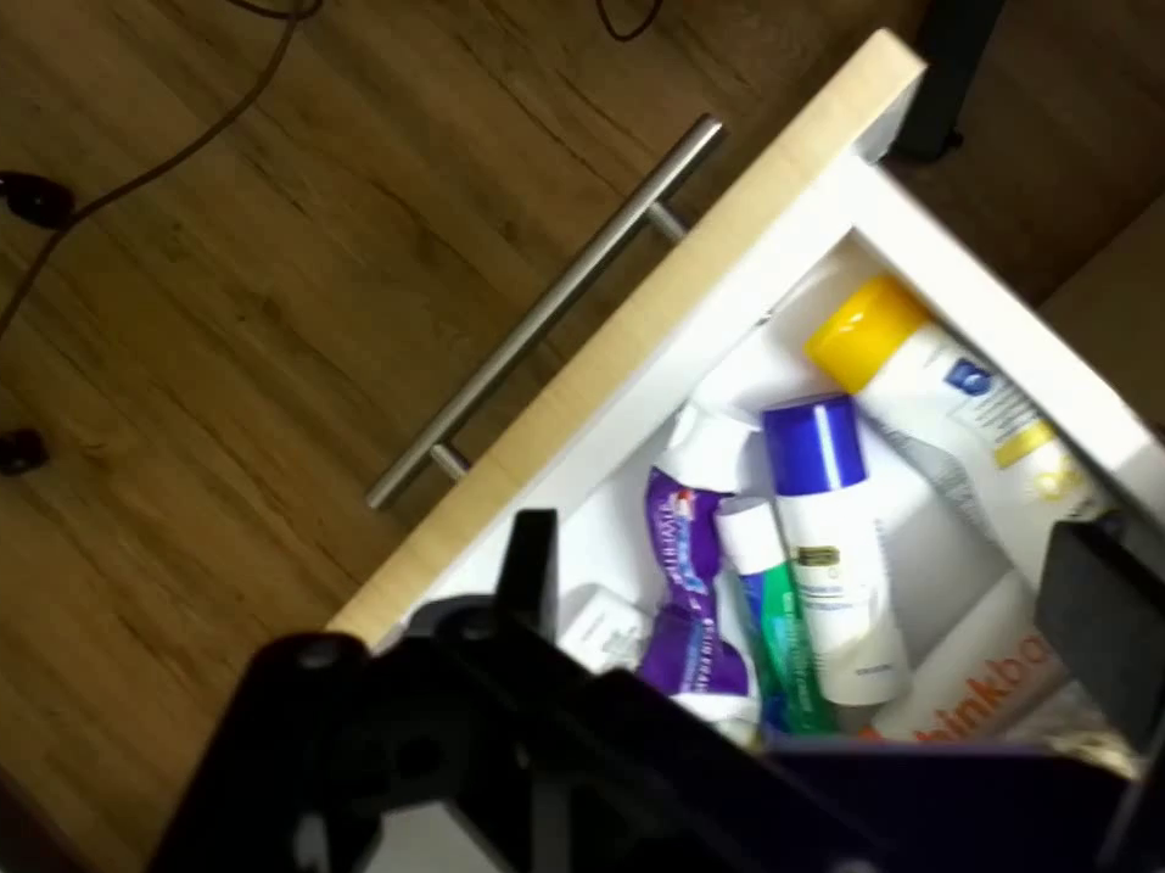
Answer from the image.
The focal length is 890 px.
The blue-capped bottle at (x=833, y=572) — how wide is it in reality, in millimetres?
36 millimetres

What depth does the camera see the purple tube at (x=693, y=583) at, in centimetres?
37.2 centimetres

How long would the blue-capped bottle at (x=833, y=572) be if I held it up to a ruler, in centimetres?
12.7 centimetres

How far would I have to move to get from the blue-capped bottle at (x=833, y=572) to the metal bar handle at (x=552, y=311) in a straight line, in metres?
0.149 metres

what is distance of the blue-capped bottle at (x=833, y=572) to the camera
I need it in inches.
13.8 inches

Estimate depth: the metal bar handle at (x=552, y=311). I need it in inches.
13.1 inches

